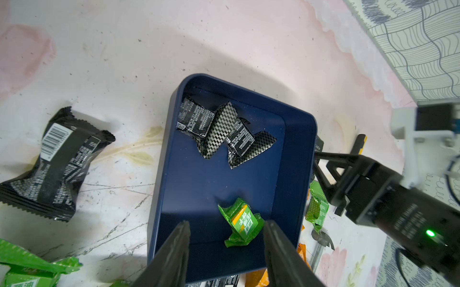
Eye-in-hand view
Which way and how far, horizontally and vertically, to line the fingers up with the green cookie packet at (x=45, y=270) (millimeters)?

153 left, 66 down

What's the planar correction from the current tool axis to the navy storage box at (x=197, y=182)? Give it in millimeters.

38 left, 52 down

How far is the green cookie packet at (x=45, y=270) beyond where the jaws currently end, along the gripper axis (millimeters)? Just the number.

12

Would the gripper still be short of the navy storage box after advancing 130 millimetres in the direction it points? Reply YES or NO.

NO

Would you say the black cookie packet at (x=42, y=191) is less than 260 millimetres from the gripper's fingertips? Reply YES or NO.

YES

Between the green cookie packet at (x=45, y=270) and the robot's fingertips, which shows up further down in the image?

the green cookie packet at (x=45, y=270)

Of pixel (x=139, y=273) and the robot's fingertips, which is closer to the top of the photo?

the robot's fingertips

